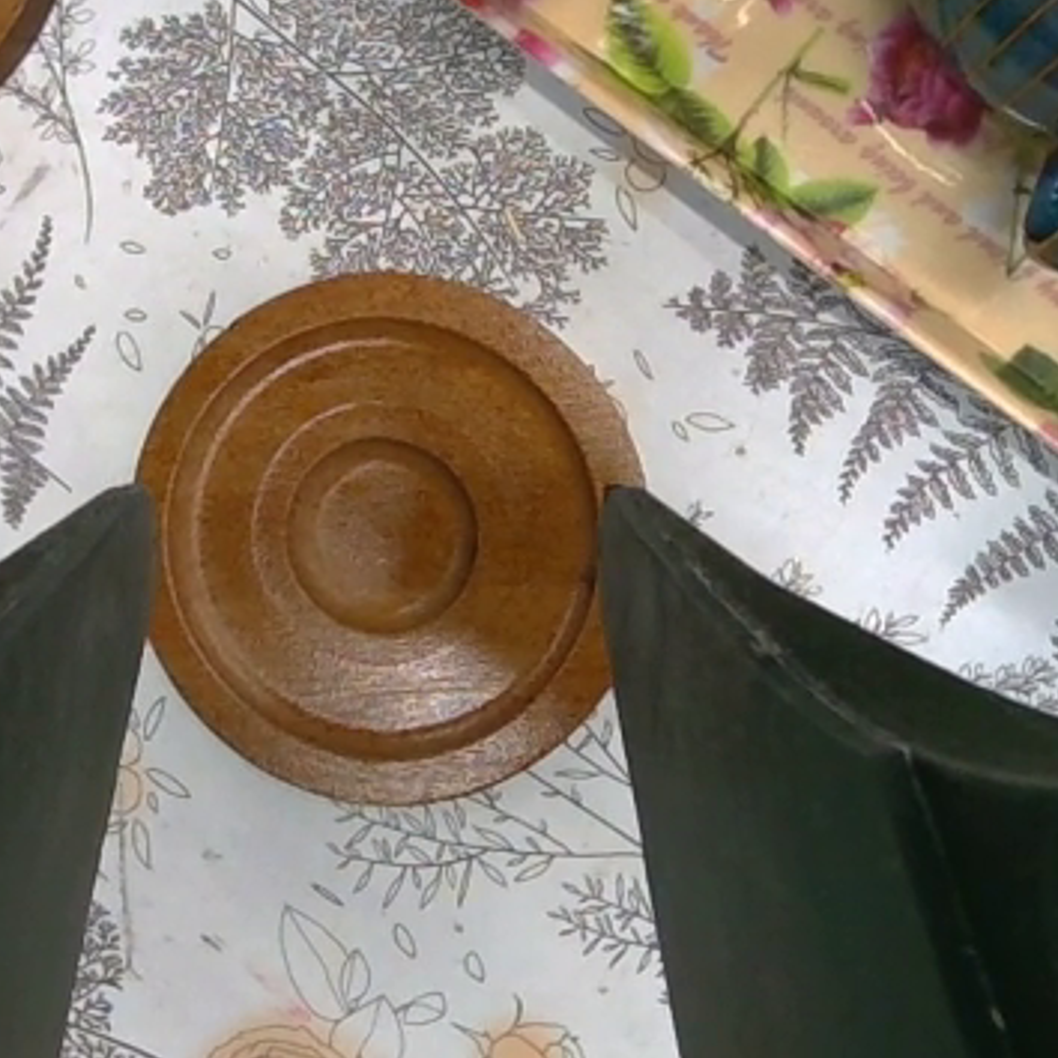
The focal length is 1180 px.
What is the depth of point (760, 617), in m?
0.100
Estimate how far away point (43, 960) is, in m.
0.104
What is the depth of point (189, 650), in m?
0.248
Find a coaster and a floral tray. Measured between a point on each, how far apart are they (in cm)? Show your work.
Coaster: at (378, 470), depth ≈ 24.8 cm
Floral tray: at (745, 37), depth ≈ 24.3 cm
Offset across the image ≈ 11.8 cm
Depth offset = 24.8 - 24.3 = 0.5 cm
Straight-line distance = √(offset across the image² + depth offset²) = √(11.8² + 0.5²) = 11.8 cm
